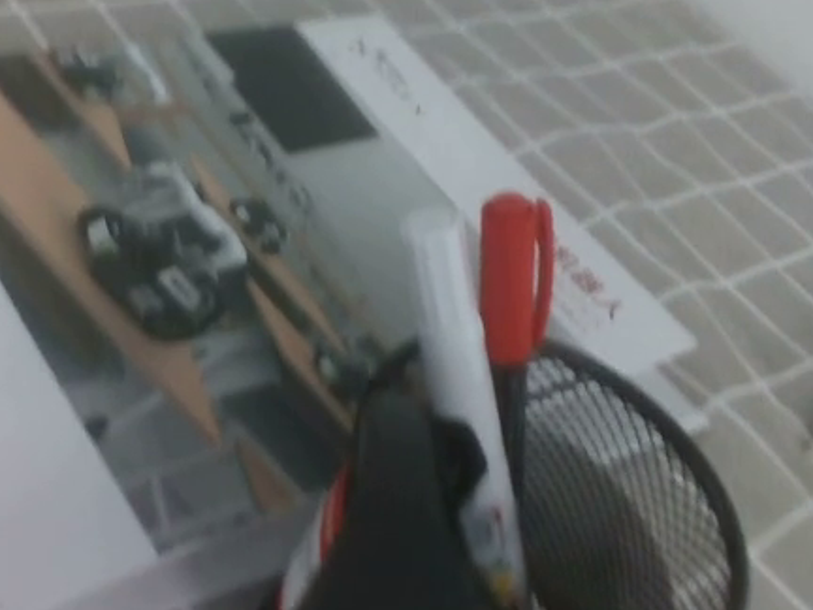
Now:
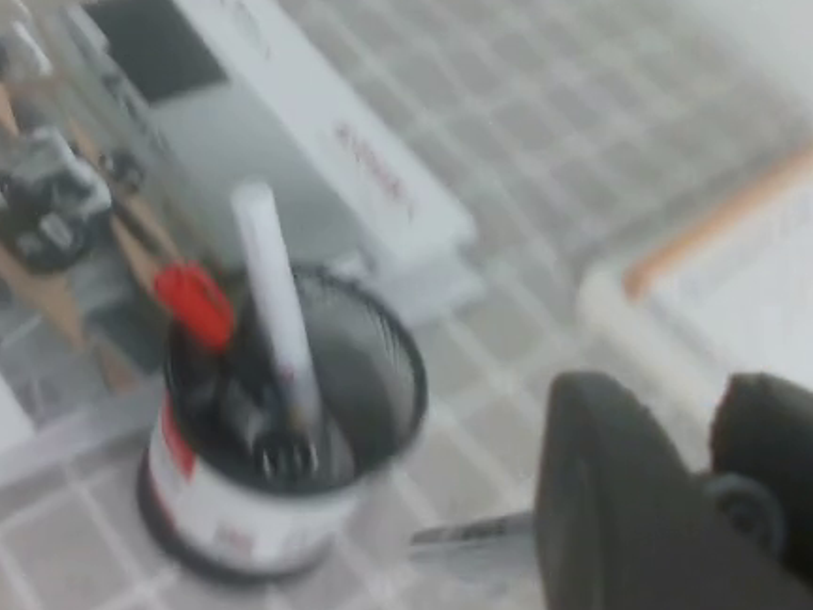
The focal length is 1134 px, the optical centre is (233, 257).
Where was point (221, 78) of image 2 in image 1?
[367, 131]
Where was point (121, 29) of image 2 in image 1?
[248, 64]
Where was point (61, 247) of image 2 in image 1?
[186, 309]
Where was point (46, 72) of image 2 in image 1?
[162, 100]
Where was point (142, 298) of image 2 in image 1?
[292, 384]
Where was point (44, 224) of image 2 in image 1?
[164, 278]
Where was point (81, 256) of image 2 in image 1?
[212, 323]
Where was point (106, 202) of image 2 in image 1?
[240, 259]
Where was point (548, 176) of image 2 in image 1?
[748, 290]
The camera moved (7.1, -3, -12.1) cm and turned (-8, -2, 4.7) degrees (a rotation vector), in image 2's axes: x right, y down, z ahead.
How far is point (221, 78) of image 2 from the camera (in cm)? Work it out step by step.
Match in image 1: (367, 131)
Lens distortion: small
Corrected for the turn = (367, 131) rotated by (8, 2, -4.7) degrees = (394, -46)
Parallax in x = 394 - 221 = 173 px
Pixels from centre = 394 - 233 = 161 px
Depth = (focal length × move right - pixels from centre × move ahead) / parallax = (1134 × 7.1 - 161 × (-12.1)) / 173 = (8051.4 - (-1948.1)) / 173 = 9999.5 / 173 = 57.8 cm
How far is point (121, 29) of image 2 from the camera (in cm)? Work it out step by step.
Match in image 1: (248, 64)
Lens distortion: small
Corrected for the turn = (248, 64) rotated by (8, 2, -4.7) degrees = (266, -106)
Parallax in x = 266 - 121 = 145 px
Pixels from centre = 266 - 233 = 33 px
Depth = (focal length × move right - pixels from centre × move ahead) / parallax = (1134 × 7.1 - 33 × (-12.1)) / 145 = (8051.4 - (-399.3)) / 145 = 8450.7 / 145 = 58.3 cm
